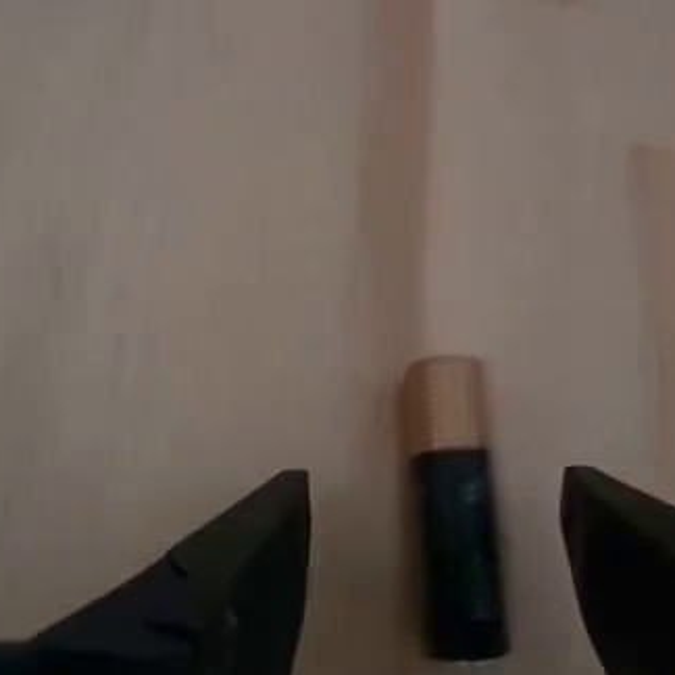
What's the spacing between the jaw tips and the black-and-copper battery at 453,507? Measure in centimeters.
Around 0.4 cm, I'd say.

